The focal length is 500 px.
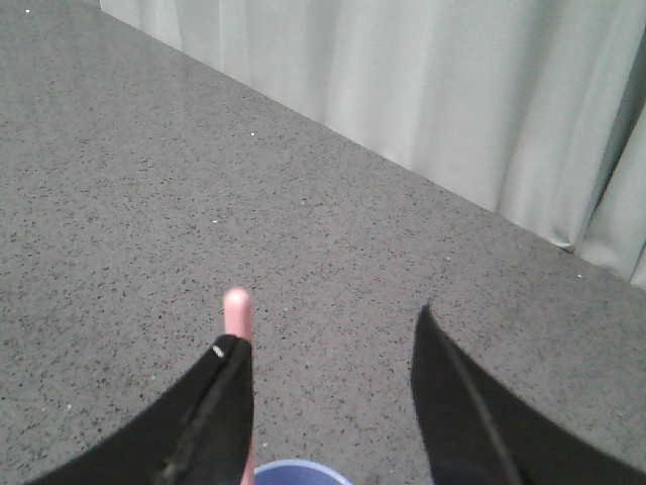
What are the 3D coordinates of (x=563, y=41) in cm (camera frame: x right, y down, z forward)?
(21.3, -16.5, 43.8)

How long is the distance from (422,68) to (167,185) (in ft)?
0.988

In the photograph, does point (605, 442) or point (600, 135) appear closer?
point (605, 442)

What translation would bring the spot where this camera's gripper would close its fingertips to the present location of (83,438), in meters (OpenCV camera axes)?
(-0.163, 0.108, 0.223)

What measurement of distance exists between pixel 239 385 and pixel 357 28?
0.535m

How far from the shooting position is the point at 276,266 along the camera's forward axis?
0.473 metres

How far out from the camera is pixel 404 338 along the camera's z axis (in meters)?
0.429

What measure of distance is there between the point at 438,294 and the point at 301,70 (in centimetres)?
34.2

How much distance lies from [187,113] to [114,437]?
619mm

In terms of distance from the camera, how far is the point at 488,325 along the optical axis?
45.0 centimetres

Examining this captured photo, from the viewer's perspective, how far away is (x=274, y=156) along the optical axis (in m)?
0.602

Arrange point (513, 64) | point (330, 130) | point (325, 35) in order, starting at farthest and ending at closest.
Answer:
point (330, 130), point (325, 35), point (513, 64)

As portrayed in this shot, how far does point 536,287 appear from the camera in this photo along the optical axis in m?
0.493

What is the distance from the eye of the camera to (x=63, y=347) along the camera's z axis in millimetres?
387

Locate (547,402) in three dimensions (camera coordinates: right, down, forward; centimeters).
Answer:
(18.2, 13.7, 40.1)

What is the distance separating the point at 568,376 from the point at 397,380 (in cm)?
14.9

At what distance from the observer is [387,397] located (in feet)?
1.272

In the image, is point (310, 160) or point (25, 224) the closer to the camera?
point (25, 224)

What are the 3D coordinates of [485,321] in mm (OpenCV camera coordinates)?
(150, 83, 454)

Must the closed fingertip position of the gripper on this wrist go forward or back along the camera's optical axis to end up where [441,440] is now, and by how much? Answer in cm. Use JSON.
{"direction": "back", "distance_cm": 3.1}

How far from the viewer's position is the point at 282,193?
1.814ft

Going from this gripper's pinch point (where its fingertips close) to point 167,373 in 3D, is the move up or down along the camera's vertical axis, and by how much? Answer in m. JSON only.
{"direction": "down", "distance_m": 0.077}

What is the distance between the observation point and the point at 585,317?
0.471m

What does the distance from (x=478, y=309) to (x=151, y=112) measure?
0.460 m

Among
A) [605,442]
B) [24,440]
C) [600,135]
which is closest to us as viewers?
[24,440]

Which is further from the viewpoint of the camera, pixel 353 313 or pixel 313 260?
pixel 313 260

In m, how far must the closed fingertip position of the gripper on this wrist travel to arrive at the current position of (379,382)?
0.296
